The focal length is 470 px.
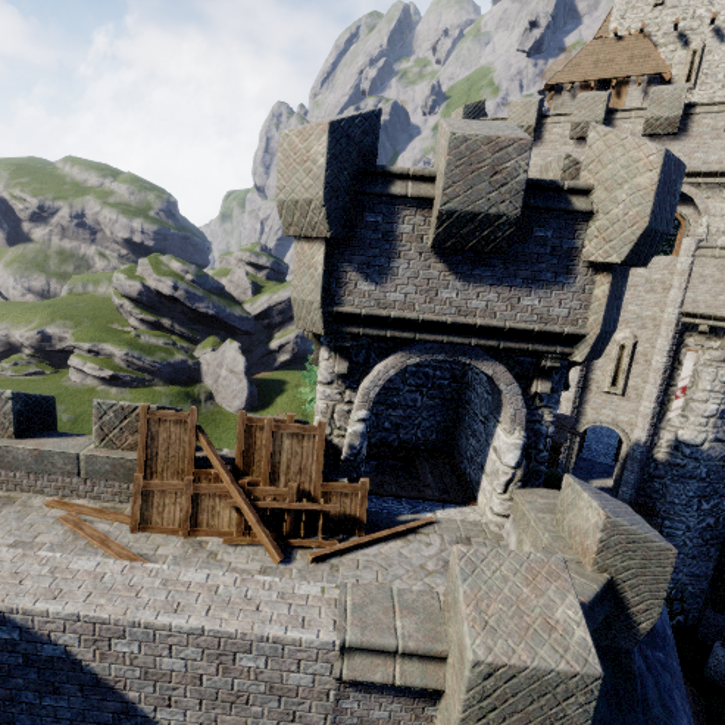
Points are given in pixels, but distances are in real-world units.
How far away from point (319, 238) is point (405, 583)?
6.19 meters

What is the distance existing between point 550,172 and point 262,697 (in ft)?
37.4

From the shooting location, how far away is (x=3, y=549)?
6122 mm

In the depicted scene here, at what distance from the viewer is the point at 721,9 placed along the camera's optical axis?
100 feet

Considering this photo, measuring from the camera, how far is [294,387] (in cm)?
6226

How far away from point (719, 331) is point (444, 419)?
1301cm

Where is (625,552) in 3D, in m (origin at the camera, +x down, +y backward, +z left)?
(2.84, -7.26, -3.91)

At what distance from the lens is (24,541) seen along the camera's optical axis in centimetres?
786

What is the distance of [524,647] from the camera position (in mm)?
4919

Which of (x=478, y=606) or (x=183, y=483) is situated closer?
(x=478, y=606)

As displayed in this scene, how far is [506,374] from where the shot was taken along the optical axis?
9.33 metres

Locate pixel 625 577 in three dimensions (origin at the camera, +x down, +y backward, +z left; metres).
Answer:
(3.25, -7.35, -3.96)

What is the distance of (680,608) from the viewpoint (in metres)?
22.2

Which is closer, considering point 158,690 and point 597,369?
point 158,690

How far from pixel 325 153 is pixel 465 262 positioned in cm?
307

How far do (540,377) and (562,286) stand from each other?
1.82 metres

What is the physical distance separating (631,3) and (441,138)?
115 feet

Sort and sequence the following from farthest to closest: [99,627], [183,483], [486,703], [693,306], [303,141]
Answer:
[693,306], [183,483], [303,141], [99,627], [486,703]

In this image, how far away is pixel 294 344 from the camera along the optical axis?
65939mm

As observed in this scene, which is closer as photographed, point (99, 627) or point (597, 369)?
point (99, 627)

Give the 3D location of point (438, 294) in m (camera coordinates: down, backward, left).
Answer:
(-1.24, -8.75, -1.37)

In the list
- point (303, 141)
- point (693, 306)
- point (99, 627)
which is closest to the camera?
point (99, 627)

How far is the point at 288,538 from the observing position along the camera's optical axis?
28.7 ft
